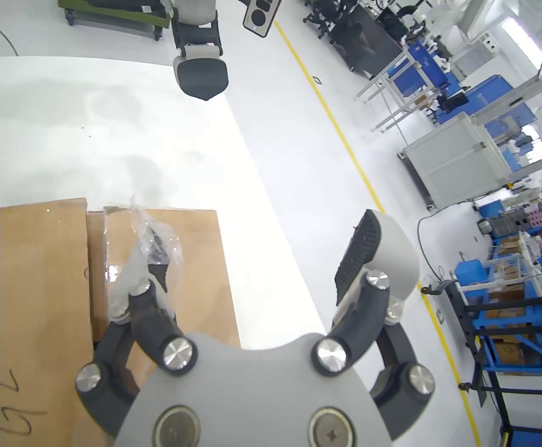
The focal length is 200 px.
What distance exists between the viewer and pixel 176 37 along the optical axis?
18.8 cm

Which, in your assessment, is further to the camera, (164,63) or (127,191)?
(164,63)

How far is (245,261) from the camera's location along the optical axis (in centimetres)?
43.3

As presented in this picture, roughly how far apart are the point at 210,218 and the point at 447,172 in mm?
3340

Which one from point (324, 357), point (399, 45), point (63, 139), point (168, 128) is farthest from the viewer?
point (399, 45)

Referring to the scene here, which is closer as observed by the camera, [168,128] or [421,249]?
[168,128]

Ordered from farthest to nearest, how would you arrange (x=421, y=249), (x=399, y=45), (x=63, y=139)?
(x=399, y=45)
(x=421, y=249)
(x=63, y=139)

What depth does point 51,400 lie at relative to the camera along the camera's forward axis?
0.133m

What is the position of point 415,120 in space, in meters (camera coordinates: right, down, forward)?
(3.223, -2.066, 3.943)

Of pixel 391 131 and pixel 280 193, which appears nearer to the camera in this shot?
pixel 280 193

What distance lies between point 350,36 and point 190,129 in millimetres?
3865

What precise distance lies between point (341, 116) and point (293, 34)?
4.302ft

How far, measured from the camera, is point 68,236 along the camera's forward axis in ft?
0.551

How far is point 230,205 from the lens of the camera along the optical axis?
0.456m

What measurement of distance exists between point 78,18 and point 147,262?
6.327 feet

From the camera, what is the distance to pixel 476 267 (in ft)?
7.743

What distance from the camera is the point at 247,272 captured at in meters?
0.428

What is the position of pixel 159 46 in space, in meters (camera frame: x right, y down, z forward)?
(-0.698, -1.206, 1.328)

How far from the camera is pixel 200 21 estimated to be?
0.617ft

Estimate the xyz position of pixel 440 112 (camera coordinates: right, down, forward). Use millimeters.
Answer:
(4627, -2755, 4743)

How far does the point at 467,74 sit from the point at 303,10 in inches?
195.21

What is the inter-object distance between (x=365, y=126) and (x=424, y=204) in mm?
1355

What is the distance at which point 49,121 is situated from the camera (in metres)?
0.348
